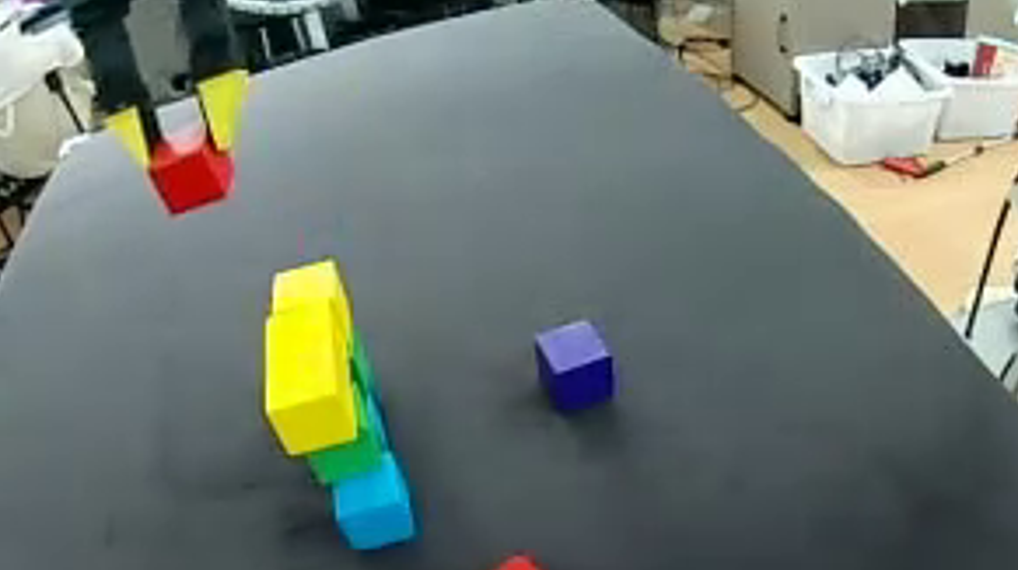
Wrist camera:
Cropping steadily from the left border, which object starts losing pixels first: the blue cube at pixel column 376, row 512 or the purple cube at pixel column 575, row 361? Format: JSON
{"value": "the blue cube"}
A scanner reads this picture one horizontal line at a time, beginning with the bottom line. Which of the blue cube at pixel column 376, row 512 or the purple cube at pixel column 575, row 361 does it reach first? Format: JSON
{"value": "the blue cube"}
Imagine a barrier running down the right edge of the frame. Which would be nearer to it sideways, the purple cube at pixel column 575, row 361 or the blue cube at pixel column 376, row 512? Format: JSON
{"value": "the purple cube"}
